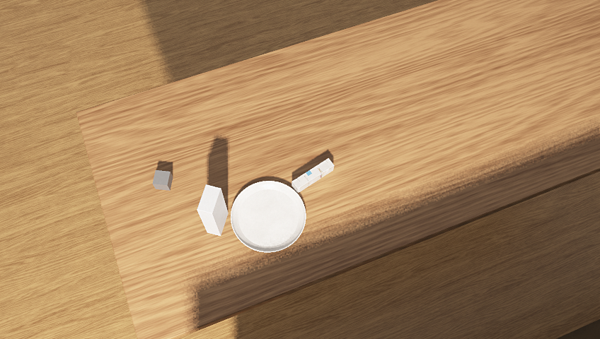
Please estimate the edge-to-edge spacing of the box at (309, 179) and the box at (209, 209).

Approximately 134 mm.

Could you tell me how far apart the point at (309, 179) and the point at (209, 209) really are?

Approximately 225 mm.

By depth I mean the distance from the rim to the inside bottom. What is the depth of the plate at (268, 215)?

Approximately 10 mm.

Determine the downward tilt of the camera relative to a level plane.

Approximately 67°.

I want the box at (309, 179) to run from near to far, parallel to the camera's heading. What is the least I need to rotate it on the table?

Approximately 51°.

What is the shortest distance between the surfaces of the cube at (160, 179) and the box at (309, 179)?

Approximately 233 mm.

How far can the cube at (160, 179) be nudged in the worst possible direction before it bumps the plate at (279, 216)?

Approximately 128 mm.

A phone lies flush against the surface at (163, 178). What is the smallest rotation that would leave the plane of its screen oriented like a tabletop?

Approximately 0°.

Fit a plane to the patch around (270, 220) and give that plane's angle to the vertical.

Approximately 90°.

